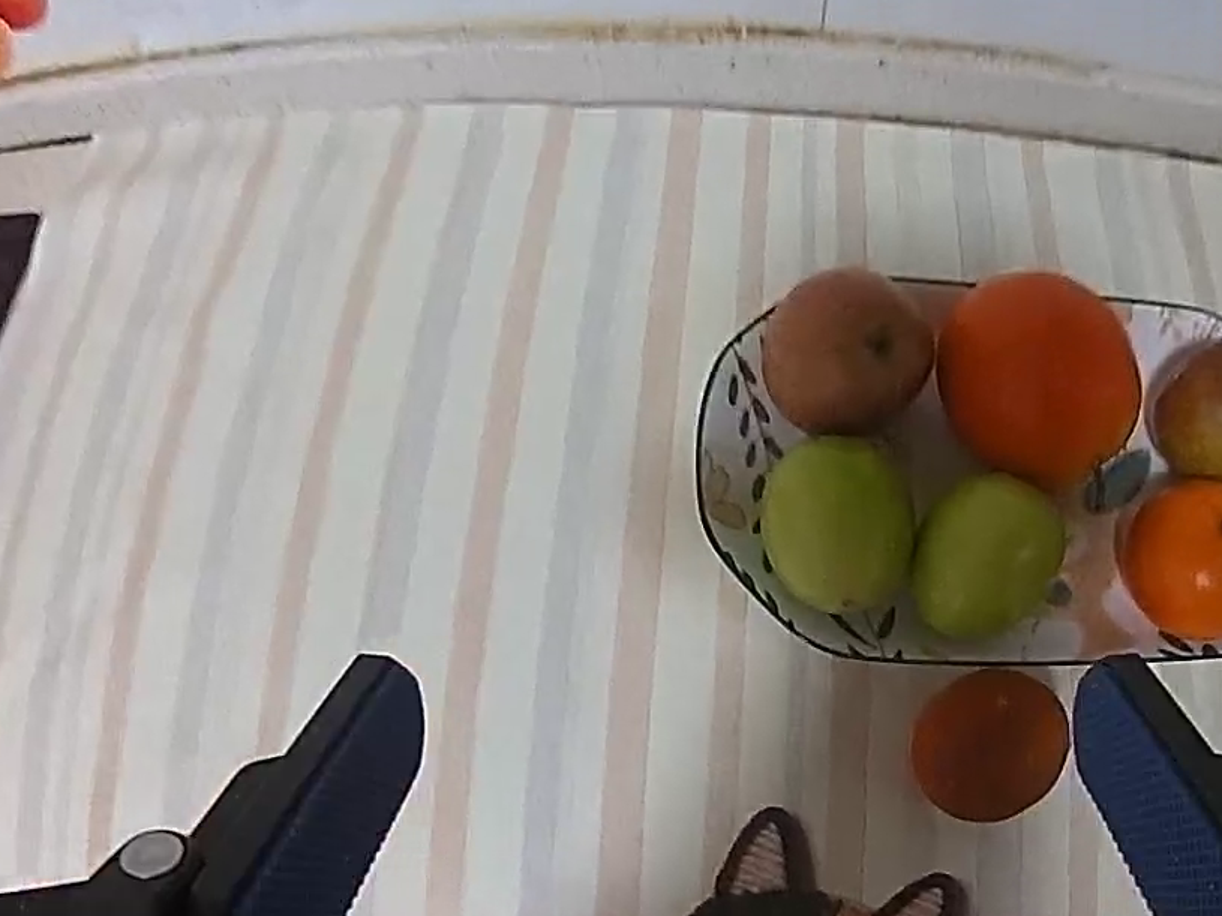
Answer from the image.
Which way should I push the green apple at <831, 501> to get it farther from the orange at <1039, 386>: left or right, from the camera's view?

left

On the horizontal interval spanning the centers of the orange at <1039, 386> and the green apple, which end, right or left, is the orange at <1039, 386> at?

right

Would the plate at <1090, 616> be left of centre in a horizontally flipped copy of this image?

yes

